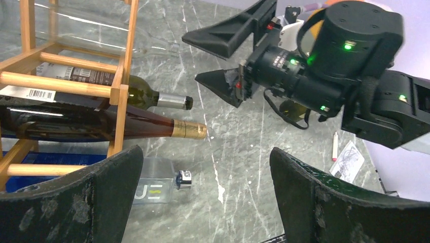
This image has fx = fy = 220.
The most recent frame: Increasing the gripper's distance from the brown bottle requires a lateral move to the right.
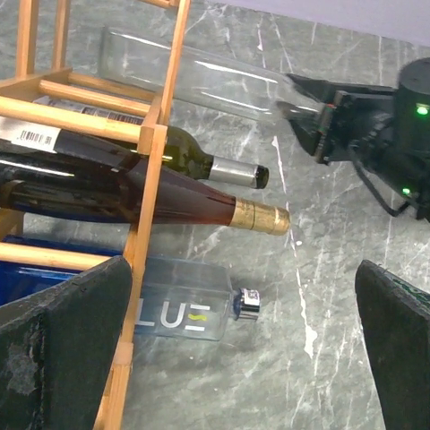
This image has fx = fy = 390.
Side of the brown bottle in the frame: left.
